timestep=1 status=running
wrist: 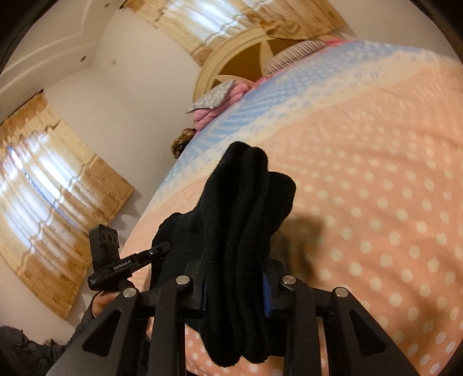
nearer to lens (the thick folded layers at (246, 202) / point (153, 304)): Point (153, 304)
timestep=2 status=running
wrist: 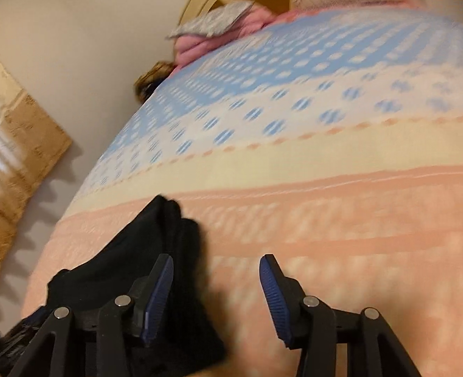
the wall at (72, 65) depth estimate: 44.8 inches
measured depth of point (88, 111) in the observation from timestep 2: 51.1 inches
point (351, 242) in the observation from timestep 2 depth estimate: 4.4 inches
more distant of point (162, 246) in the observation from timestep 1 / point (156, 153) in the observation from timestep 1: Point (156, 153) in the observation from timestep 1
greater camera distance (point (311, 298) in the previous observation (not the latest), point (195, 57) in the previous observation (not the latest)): Point (195, 57) in the previous observation (not the latest)
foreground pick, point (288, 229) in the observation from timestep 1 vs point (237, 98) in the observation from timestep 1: Point (288, 229) in the observation from timestep 1
